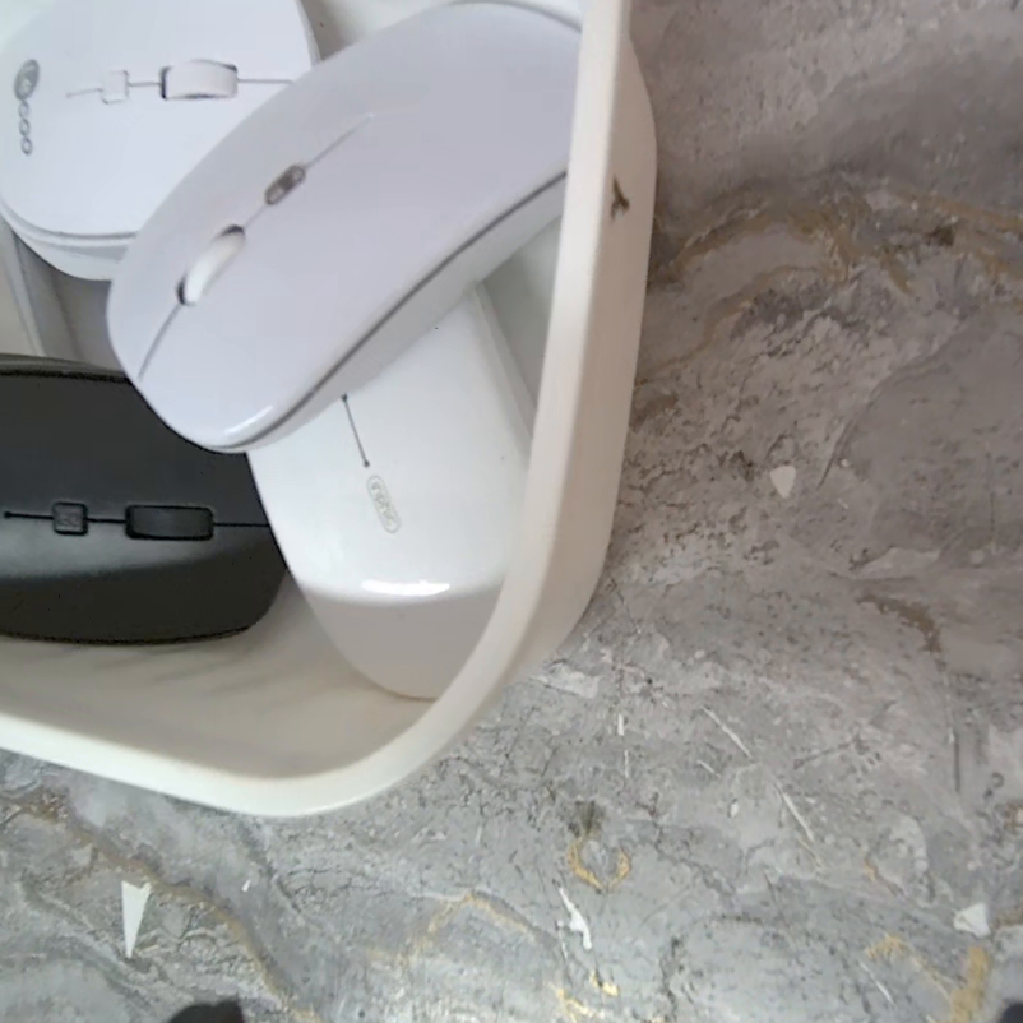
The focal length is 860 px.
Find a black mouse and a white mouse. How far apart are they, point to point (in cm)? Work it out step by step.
Black mouse: at (56, 521), depth ≈ 18.6 cm
White mouse: at (133, 74), depth ≈ 19.2 cm
Offset across the image ≈ 9.5 cm
Depth offset = 19.2 − 18.6 = 0.6 cm
Total distance = √(offset across the image² + depth offset²) = √(9.5² + 0.6²) = 9.5 cm
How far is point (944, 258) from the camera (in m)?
0.168
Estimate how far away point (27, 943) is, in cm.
24.0
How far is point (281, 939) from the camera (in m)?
0.213
